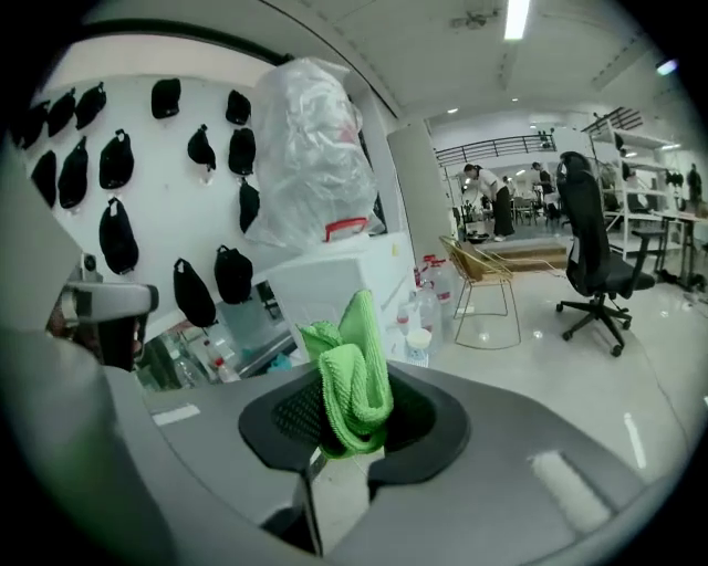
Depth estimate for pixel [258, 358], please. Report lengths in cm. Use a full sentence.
In this image, the depth of pixel [258, 358] is roughly 72.7 cm.

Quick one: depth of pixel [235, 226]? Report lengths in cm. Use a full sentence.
From the viewpoint of this photo, pixel [235, 226] is 65.8 cm away.

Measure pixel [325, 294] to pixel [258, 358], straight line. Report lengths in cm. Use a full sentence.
The actual distance between pixel [325, 294] and pixel [258, 358] is close to 71.7 cm.

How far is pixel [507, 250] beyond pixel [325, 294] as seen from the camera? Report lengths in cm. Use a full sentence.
How much farther pixel [507, 250] is than pixel [325, 294] from the camera: 165.1 cm.

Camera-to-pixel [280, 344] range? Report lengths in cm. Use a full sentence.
From the lens, pixel [280, 344] is about 82.0 cm away.

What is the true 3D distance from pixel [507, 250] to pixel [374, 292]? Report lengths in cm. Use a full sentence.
Taking depth into account, pixel [507, 250] and pixel [374, 292] are 281.3 cm apart.

